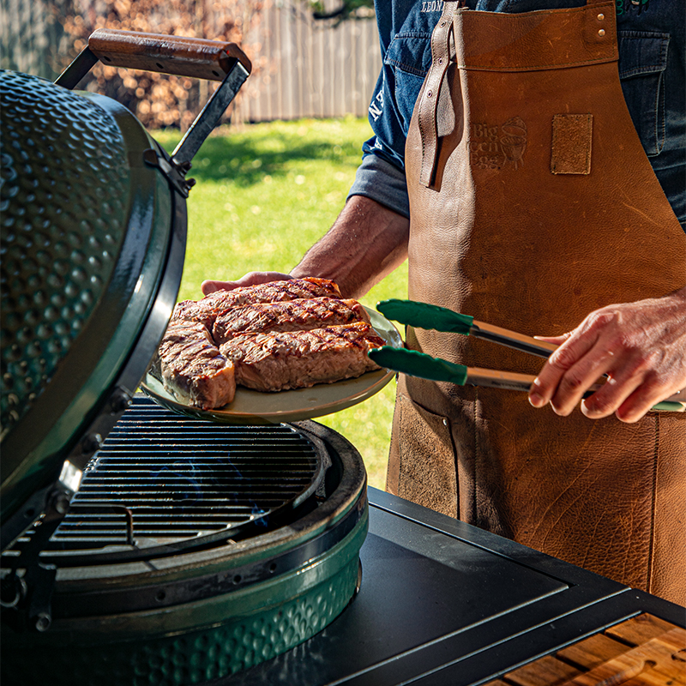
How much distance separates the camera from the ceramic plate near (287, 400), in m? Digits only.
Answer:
1.24
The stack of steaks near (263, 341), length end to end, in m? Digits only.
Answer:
0.25
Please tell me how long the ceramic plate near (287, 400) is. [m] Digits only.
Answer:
0.25
